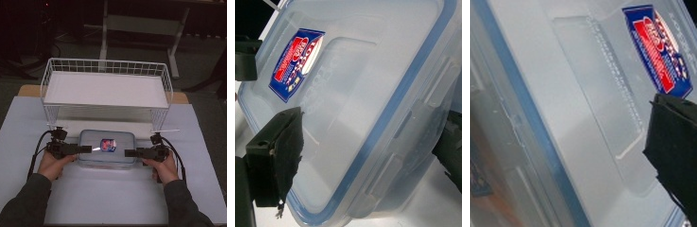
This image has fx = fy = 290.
Say the depth of the container located at <565, 78>.

roughly 93 mm

Could you estimate how far point <561, 207> is from the camera?

roughly 78 mm

Compute the norm of the vector from point <538, 75> to the container located at <565, 78>.

roughly 12 mm

